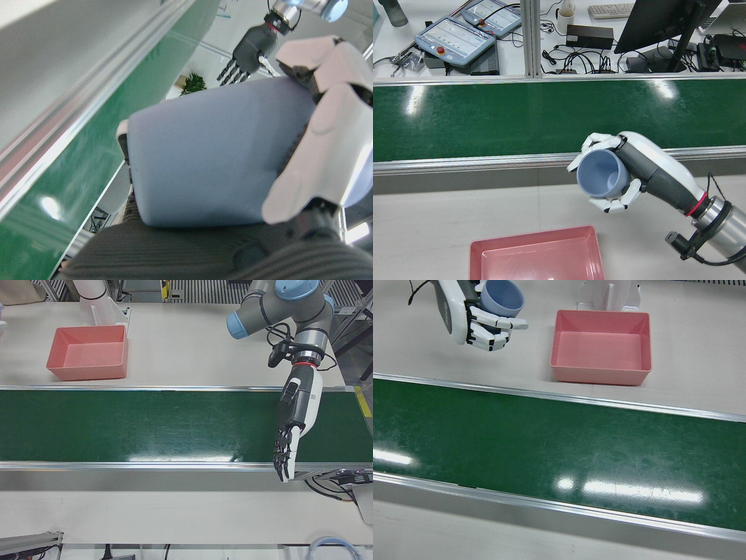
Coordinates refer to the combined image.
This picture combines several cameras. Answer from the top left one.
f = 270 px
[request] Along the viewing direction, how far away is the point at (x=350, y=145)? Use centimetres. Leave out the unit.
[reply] 7.3
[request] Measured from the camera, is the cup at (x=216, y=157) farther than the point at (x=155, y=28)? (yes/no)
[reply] No.
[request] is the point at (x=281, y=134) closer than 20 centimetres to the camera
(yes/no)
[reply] Yes.
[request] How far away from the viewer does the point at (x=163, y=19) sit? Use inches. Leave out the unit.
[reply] 19.8
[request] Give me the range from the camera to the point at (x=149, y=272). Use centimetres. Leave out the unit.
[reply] 7.1
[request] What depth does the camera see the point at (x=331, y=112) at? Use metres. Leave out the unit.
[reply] 0.078
